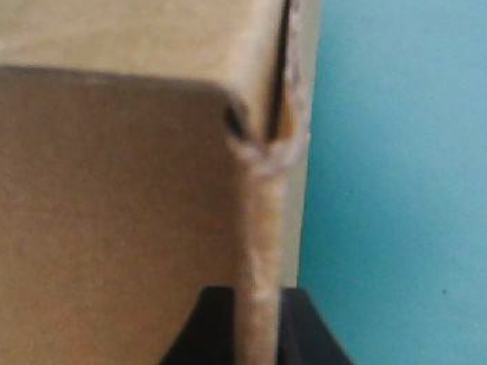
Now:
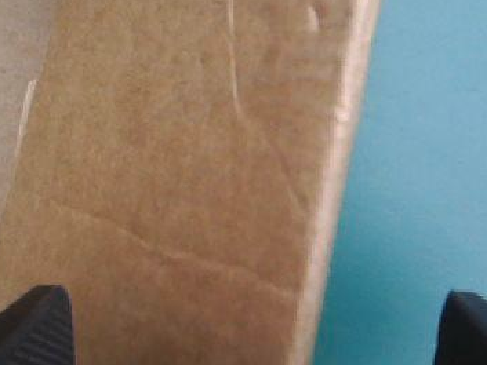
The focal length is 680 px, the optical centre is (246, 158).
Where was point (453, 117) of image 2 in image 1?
[457, 90]
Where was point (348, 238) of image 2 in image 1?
[362, 200]
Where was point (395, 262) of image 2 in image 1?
[404, 220]
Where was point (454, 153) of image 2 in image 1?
[458, 122]
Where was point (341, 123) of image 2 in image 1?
moved
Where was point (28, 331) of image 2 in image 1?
on the gripper
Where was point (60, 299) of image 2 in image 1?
on the gripper
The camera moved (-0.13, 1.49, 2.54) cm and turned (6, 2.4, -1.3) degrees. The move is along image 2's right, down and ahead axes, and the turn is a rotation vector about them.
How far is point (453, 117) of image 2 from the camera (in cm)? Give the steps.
In image 1: (457, 90)
Lens distortion: small
Corrected for the turn = (457, 90) rotated by (-6, -2.4, 1.3) degrees = (426, 166)
Parallax in y = 166 - 117 = 49 px
Pixels from centre = 166 - 158 = 8 px
Depth = (focal length * move down - pixels from centre * move ahead) / parallax = (680 * 1.49 - 8 * 2.54) / 49 = (1013.2 - 20.32) / 49 = 992.88 / 49 = 20.3 cm
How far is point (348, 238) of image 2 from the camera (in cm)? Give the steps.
In image 1: (362, 200)
Lens distortion: small
Corrected for the turn = (362, 200) rotated by (-6, -2.4, 1.3) degrees = (332, 274)
Parallax in y = 274 - 238 = 36 px
Pixels from centre = 274 - 158 = 116 px
Depth = (focal length * move down - pixels from centre * move ahead) / parallax = (680 * 1.49 - 116 * 2.54) / 36 = (1013.2 - 294.64) / 36 = 718.56 / 36 = 20.0 cm
